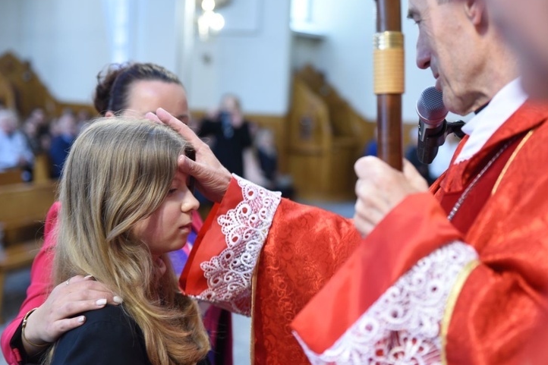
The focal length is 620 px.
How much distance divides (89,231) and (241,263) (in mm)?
384

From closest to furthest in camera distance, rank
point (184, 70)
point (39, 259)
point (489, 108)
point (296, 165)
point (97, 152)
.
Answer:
point (489, 108) → point (97, 152) → point (39, 259) → point (184, 70) → point (296, 165)

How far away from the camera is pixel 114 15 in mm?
9460

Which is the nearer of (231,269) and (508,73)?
(508,73)

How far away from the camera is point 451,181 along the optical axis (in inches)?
46.5

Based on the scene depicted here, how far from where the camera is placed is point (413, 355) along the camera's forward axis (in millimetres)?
938

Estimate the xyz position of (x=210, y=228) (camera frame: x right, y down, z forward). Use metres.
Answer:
(-0.16, 0.11, 1.55)

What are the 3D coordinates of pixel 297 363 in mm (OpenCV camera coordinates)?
(57, 445, 1530)

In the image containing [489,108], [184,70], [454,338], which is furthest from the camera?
[184,70]

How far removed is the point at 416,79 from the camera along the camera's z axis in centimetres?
531

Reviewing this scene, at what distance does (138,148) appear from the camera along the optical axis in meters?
1.37

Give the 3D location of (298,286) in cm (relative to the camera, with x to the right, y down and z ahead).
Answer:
(6, 25, 150)

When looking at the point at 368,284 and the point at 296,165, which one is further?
the point at 296,165

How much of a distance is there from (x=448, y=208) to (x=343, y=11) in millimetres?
11351

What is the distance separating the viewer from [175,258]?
1.84 m

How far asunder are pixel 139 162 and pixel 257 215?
13.1 inches

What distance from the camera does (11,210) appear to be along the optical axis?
4775 millimetres

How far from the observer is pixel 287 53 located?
10.2 meters

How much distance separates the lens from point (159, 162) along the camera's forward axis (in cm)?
138

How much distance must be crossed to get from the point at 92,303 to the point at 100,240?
0.16 m

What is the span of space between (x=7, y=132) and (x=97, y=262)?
23.3ft

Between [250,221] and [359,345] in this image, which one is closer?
[359,345]

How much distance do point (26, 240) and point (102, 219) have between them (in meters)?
5.22
